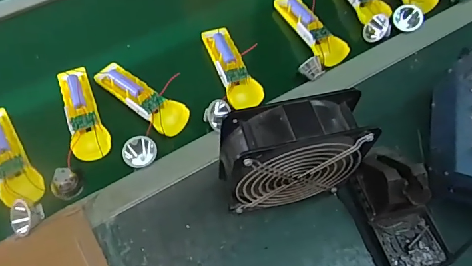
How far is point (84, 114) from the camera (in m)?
0.549
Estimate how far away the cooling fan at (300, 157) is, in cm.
44.0
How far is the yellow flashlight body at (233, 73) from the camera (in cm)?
60.5
